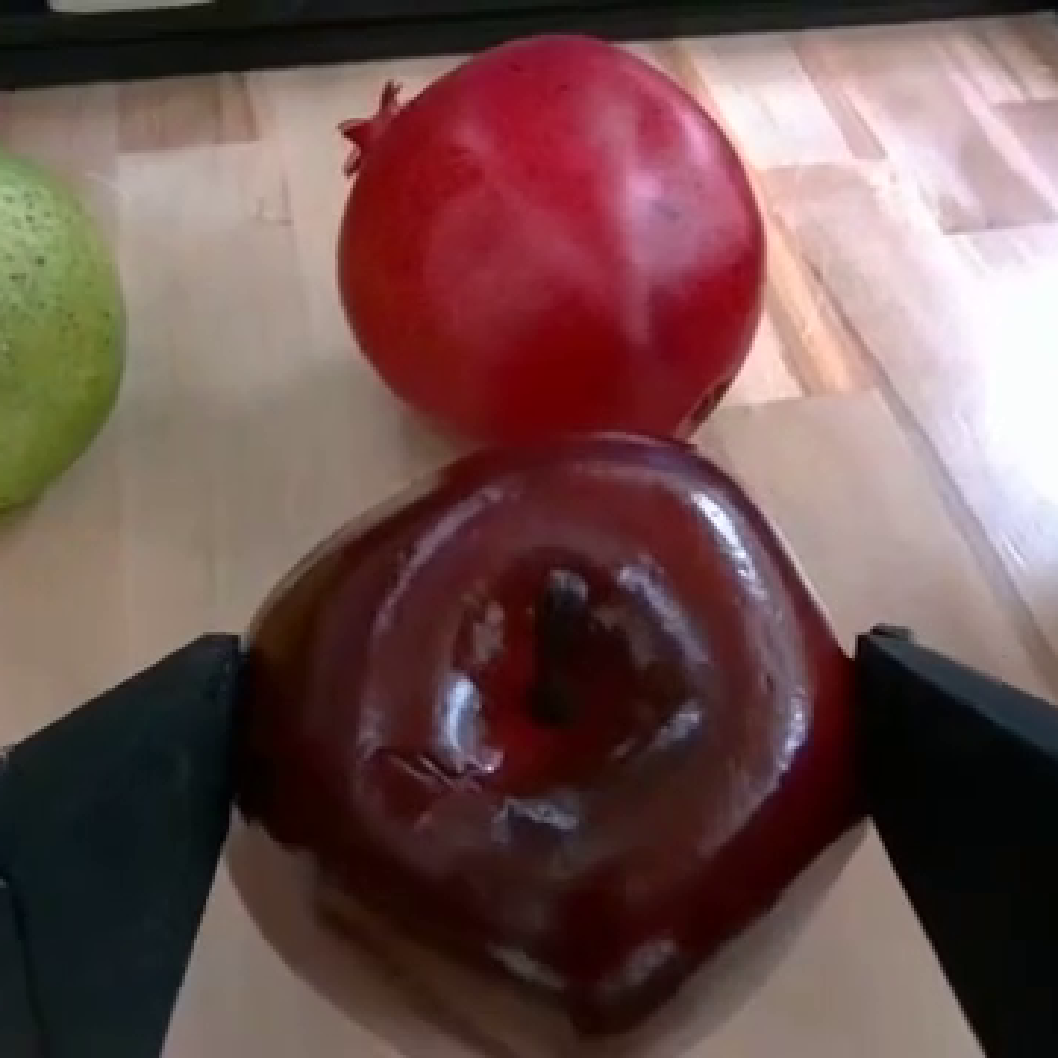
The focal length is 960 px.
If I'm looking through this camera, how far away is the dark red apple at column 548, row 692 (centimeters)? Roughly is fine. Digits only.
9
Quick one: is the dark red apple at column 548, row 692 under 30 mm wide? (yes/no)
No.
